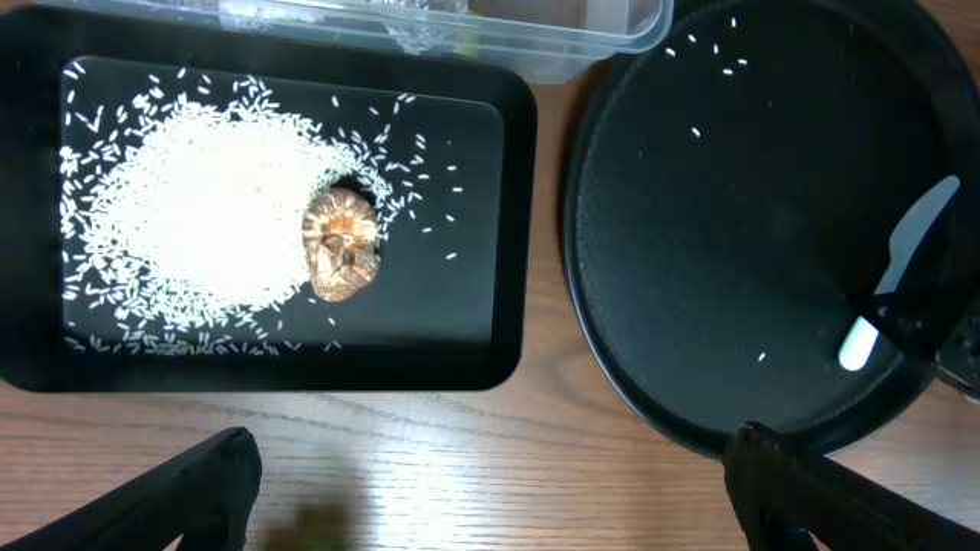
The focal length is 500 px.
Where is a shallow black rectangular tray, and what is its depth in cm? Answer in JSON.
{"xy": [431, 328], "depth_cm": 32.3}
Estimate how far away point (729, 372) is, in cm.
37.4
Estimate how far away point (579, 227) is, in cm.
33.6
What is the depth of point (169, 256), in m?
0.284
